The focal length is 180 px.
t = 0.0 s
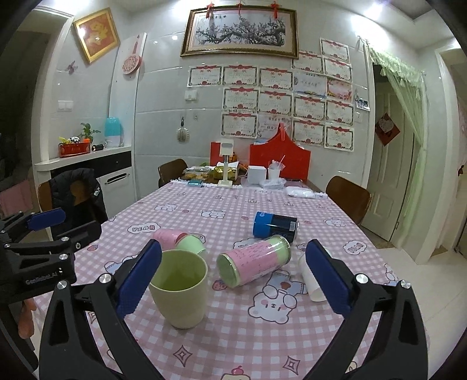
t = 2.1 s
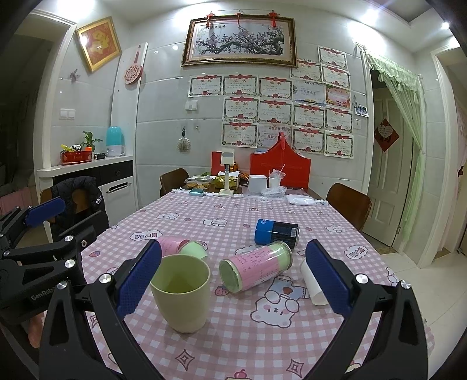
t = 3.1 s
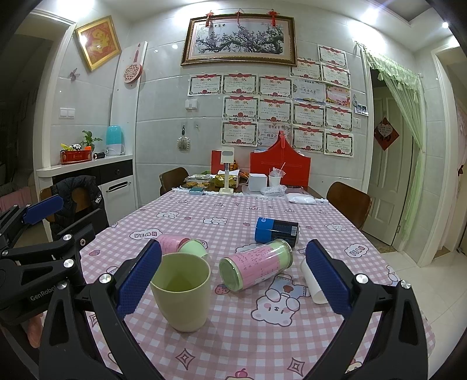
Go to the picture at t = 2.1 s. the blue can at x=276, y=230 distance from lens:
44.0 cm
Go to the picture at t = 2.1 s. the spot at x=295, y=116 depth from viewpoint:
127.6 cm
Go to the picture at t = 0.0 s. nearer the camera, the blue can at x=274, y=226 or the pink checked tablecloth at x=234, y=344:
the pink checked tablecloth
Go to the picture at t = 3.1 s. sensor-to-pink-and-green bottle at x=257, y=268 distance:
28.9 cm
